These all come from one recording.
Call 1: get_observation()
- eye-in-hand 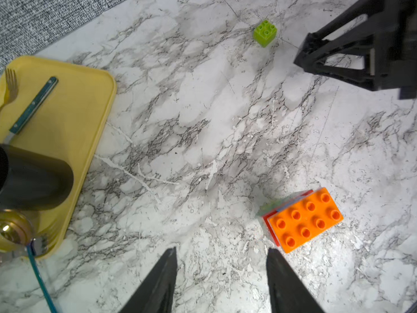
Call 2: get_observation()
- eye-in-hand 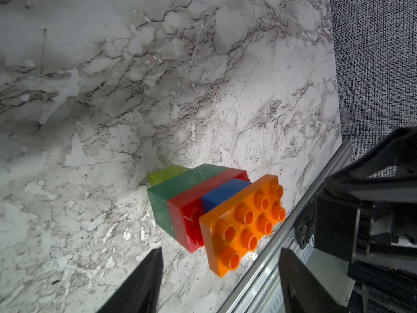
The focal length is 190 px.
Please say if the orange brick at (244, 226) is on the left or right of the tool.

right

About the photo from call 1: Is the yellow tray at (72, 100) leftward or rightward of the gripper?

left

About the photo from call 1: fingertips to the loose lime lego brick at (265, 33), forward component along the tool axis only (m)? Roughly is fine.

0.33

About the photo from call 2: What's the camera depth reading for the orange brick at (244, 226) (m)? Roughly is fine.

0.11

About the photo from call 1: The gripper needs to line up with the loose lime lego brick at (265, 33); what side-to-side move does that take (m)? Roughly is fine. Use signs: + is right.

0.09

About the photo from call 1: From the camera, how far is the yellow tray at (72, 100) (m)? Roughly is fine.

0.33

